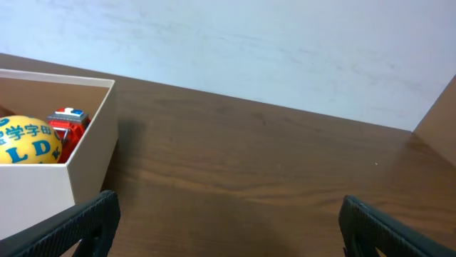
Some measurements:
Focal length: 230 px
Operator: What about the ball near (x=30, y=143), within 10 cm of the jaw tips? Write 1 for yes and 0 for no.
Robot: 0
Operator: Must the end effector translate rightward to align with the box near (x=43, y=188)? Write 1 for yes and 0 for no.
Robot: 0
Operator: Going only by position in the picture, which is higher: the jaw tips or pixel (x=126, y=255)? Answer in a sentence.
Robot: In the picture, the jaw tips appear higher than pixel (x=126, y=255).
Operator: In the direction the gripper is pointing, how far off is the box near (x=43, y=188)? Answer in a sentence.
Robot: The axial distance from the jaws to the box near (x=43, y=188) is 78 mm.
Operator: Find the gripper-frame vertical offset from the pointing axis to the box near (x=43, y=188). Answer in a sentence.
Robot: In the gripper's frame, the vertical correction needed to align with the box near (x=43, y=188) is 53 mm down.
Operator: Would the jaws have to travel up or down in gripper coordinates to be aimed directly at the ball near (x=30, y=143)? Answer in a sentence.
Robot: To aim directly at the ball near (x=30, y=143), the end effector must shift, in its own frame, down.
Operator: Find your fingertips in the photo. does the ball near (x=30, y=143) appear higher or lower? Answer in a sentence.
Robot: In the photo, the ball near (x=30, y=143) appears higher than the fingertips.
